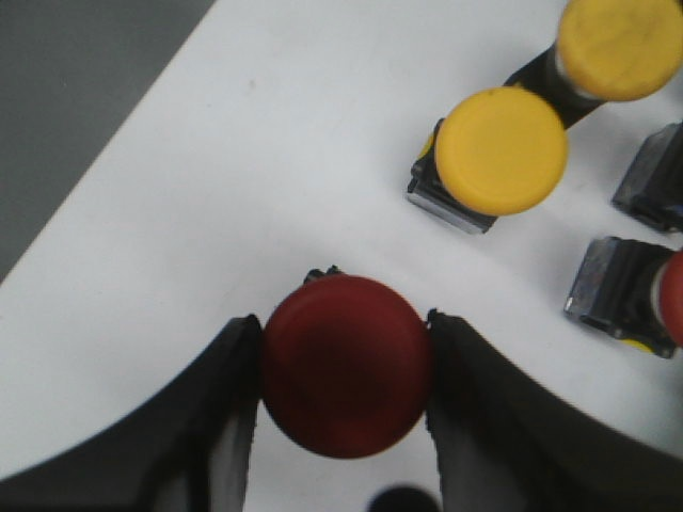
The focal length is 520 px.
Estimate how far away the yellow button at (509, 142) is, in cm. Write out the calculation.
True size ≈ 3.9 cm
Edges: (455, 197), (547, 105)
Apparent size = √((547 − 455)² + (197 − 105)²) = 130 px
Distance = focal length × true size ÷ apparent size = 520 × 3.9 ÷ 130 = 15.6 cm
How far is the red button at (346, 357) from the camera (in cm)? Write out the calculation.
True size ≈ 3.8 cm
Edges: (346, 275), (346, 457)
Apparent size = 457 − 275 = 182 px
Distance = focal length × true size ÷ apparent size = 520 × 3.8 ÷ 182 = 10.9 cm
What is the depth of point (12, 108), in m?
1.020
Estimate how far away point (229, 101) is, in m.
0.235
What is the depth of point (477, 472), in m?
0.089
